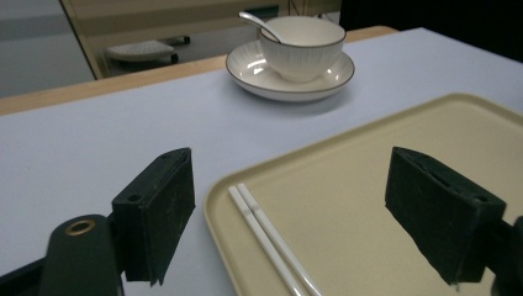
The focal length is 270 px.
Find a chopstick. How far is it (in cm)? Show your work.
Location: (262, 227)
Edges: (264, 248), (280, 237)
Apparent size = sqrt((280 - 264)**2 + (248 - 237)**2) = 19 px
Physical size ~ 1.5 cm
Depth = focal length * physical size / apparent size = 270 * 1.5 / 19 = 21.3 cm
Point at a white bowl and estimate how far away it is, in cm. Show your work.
Location: (300, 58)
Edges: (263, 49), (341, 49)
Apparent size = 341 - 263 = 78 px
Physical size ~ 9.7 cm
Depth = focal length * physical size / apparent size = 270 * 9.7 / 78 = 33.6 cm
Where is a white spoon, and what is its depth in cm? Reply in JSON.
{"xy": [244, 15], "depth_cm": 34.5}
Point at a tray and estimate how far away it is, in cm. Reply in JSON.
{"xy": [316, 188], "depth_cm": 24.1}
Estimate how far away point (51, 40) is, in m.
1.11
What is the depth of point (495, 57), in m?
0.48
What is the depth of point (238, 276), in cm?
18.0
